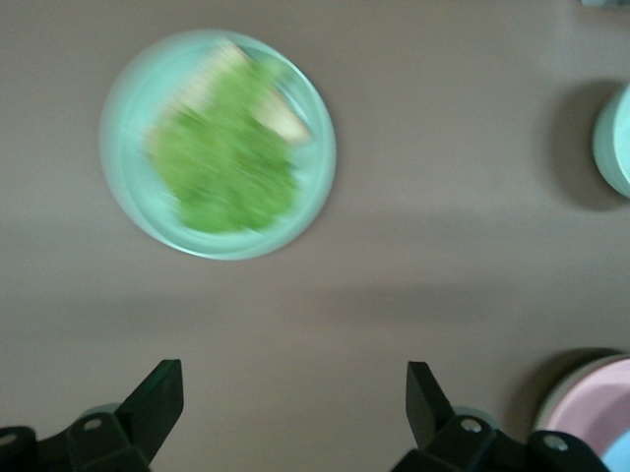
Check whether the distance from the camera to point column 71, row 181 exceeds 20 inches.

no

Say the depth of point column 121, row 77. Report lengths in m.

Its depth is about 0.354 meters.

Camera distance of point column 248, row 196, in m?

Looks like 0.344 meters.

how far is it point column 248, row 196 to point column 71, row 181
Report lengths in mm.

About 172 millimeters apart.

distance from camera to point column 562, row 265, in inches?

Maybe 15.4 inches.

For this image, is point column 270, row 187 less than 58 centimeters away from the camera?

yes

